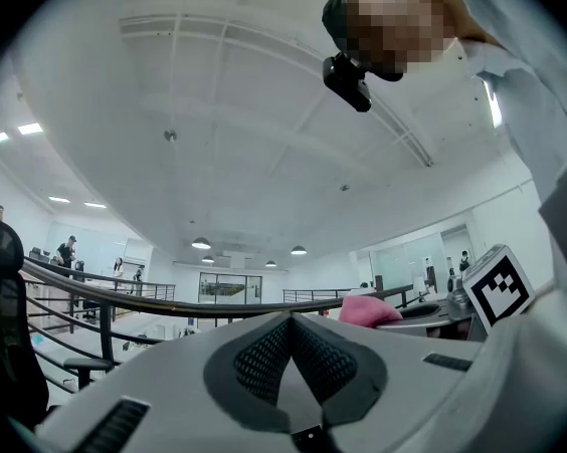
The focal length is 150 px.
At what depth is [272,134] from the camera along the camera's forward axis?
7.888 feet

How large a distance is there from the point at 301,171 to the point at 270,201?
131.2 centimetres

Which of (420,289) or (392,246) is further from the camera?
(392,246)

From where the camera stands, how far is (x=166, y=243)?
4.37 m

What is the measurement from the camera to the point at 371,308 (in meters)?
0.18

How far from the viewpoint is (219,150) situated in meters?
2.67

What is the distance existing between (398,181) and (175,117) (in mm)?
4717

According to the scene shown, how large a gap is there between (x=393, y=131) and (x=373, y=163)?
992 millimetres

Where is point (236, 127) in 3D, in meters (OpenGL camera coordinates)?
(-0.787, 1.651, -2.252)

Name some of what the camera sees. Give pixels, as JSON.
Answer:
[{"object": "white ceiling", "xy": [223, 99]}, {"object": "curved black metal railing", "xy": [145, 298]}]

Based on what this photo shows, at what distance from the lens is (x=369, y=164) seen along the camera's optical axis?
288.2 cm

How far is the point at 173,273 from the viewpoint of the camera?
18.115 feet

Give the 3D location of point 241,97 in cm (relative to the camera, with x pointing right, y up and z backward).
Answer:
(-62.6, 186.5, -182.1)

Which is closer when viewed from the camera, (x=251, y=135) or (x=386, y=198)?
(x=251, y=135)

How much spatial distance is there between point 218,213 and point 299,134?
3.35 metres

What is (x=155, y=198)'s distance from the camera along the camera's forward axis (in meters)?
3.10

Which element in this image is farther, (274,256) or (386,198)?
(274,256)

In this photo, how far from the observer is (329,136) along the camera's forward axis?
239.4 centimetres
